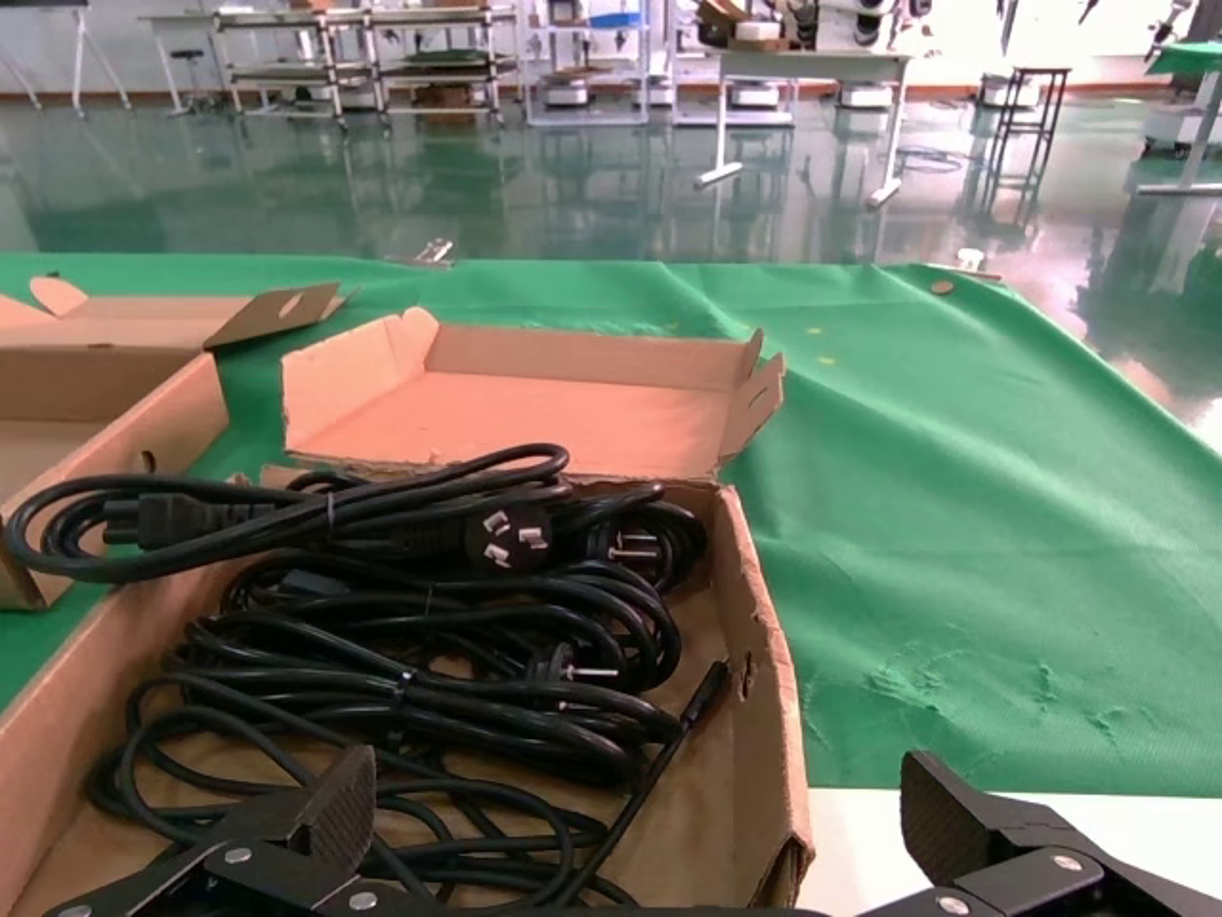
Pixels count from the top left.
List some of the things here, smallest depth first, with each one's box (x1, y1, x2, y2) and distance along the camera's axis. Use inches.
white workbench: [798, 789, 1222, 917], 9.1 in
open cardboard box: [0, 309, 813, 917], 9.5 in
open cardboard box: [0, 277, 342, 609], 18.4 in
white workbench: [697, 52, 911, 206], 114.8 in
metal rack cart: [370, 6, 517, 124], 160.7 in
metal rack cart: [517, 0, 649, 126], 164.7 in
metal rack cart: [655, 0, 798, 126], 166.2 in
metal rack cart: [214, 10, 384, 128], 168.8 in
black metal stool: [170, 48, 206, 113], 185.0 in

